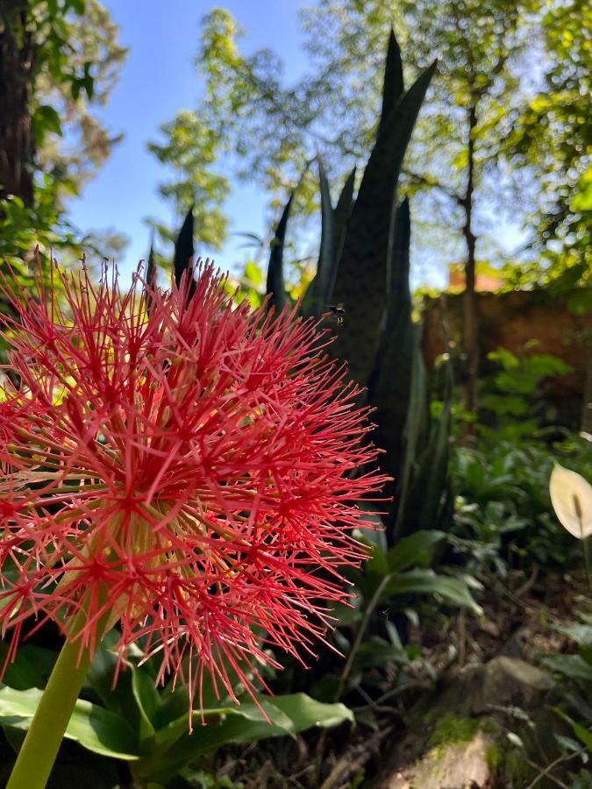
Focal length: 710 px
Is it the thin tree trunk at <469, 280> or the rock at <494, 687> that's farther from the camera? The thin tree trunk.
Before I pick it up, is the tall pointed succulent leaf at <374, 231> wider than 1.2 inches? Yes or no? Yes.
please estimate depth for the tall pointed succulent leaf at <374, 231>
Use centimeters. 116.1 centimeters.
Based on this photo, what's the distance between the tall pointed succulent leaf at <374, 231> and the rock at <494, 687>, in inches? 28.9 inches.
